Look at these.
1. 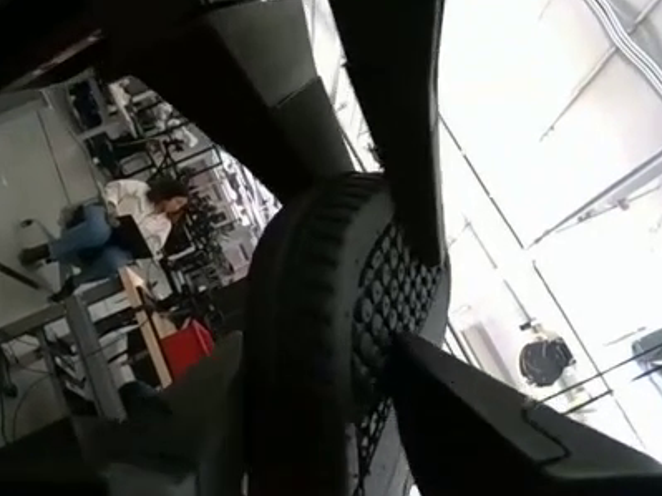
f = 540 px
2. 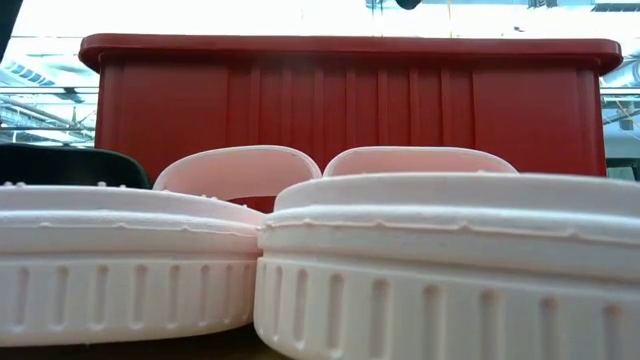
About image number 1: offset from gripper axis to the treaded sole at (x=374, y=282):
0.9 cm to the right, 1.7 cm up.
